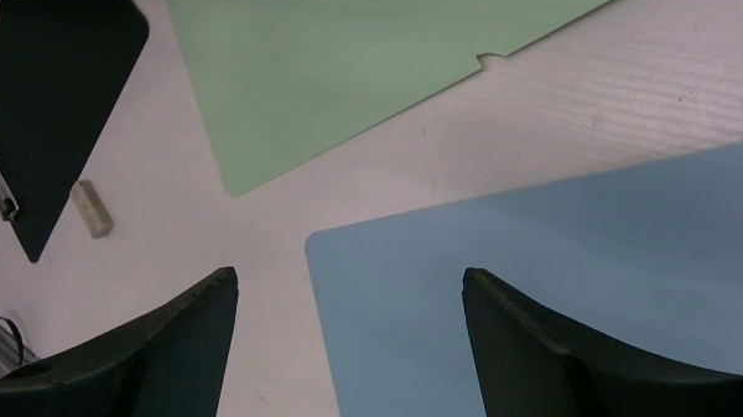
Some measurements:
Q: How far apart sideways are the gripper tips and the blue sheet at <634, 250>, and in what direction?
A: left: 131 mm
B: right: 131 mm
A: B
Q: Does reaching the green sheet at <322, 15> mean moving the hand left or right?
A: right
B: left
A: B
Q: I need the approach-axis distance from the fingertips to the green sheet at <322, 15>.
A: 144 mm
B: 206 mm
C: 70 mm
D: 100 mm
A: B
Q: Please report the distance between the fingertips and the clipboard at <67, 38>.
A: 437 mm
B: 262 mm
C: 157 mm
D: 728 mm
A: A
Q: How far is the blue sheet at <634, 250> beyond where the jaws currently end, along the gripper axis?
A: 222 mm
B: 105 mm
C: 49 mm
A: C
